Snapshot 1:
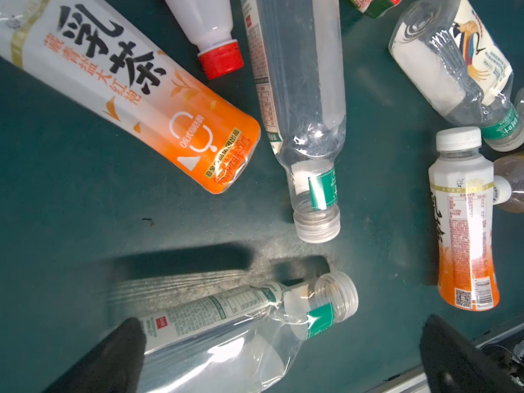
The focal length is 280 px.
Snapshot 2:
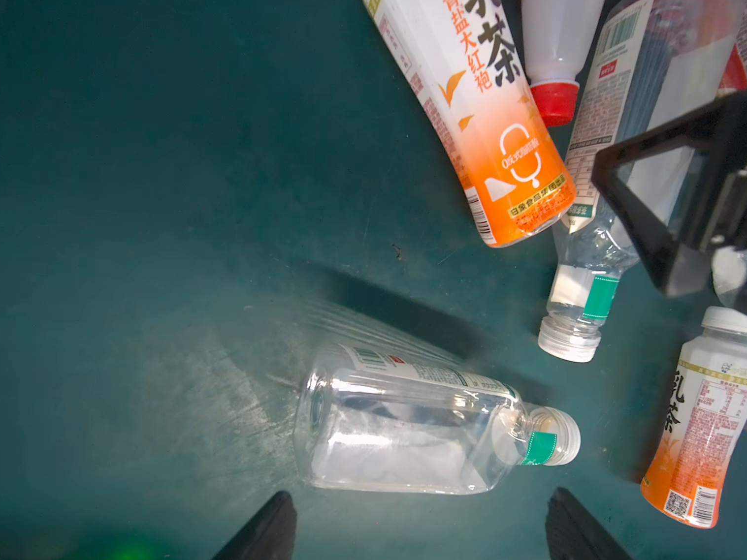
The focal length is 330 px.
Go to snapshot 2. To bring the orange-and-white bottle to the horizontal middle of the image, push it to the left.
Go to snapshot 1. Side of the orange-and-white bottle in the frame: left.
